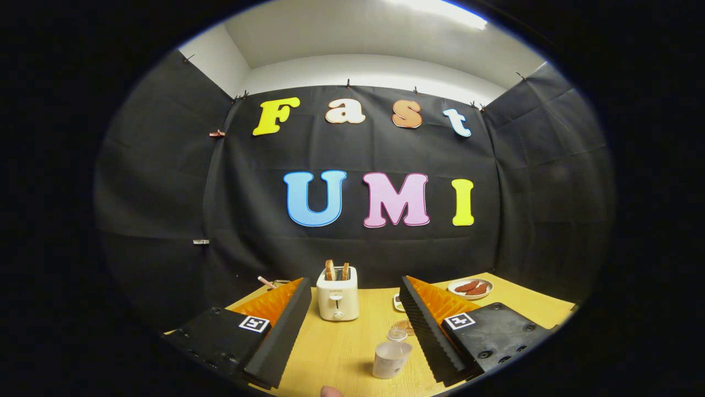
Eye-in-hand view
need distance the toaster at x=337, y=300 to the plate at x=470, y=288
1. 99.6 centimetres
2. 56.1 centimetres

2. 56.1 centimetres

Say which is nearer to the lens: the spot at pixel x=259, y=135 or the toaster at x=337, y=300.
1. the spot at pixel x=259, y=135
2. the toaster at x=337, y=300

2. the toaster at x=337, y=300

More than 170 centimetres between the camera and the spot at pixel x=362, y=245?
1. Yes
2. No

2. No

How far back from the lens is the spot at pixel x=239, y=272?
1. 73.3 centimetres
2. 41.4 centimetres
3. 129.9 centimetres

1. 73.3 centimetres

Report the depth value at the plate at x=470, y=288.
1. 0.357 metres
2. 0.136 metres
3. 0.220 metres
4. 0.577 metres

4. 0.577 metres

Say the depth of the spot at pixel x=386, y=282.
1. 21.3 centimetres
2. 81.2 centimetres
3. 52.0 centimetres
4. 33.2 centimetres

2. 81.2 centimetres

